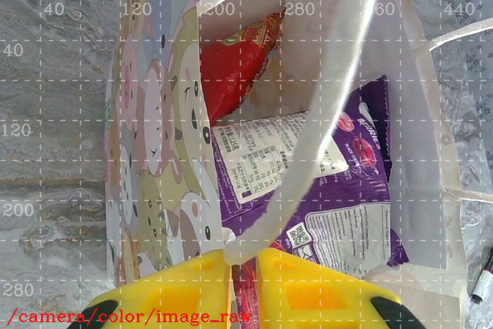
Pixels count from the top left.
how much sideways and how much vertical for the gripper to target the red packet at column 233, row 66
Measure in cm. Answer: Left by 0.5 centimetres, then up by 2.5 centimetres.
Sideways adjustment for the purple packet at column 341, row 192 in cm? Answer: Right by 5.0 centimetres.
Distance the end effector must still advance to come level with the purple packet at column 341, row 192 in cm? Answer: Approx. 6.8 centimetres.
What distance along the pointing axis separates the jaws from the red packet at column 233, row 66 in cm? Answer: Approx. 14.4 centimetres.
